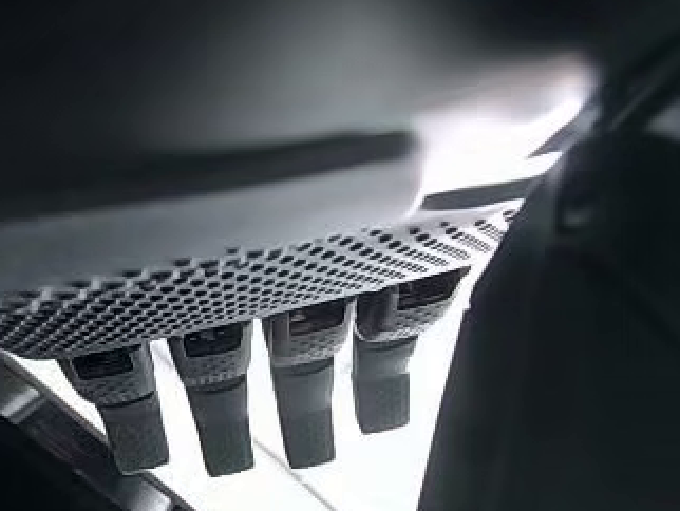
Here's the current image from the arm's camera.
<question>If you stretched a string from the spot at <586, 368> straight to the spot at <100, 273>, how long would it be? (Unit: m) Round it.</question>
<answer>~0.06 meters.</answer>
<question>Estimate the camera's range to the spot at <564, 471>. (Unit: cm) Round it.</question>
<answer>~8 centimeters.</answer>
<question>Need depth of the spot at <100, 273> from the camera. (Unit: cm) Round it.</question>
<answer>~7 centimeters.</answer>
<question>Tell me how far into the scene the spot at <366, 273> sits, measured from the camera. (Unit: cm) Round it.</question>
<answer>~9 centimeters.</answer>
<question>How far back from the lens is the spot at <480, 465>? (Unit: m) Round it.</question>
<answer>~0.08 meters.</answer>
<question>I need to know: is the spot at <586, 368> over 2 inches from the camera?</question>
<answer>Yes.</answer>
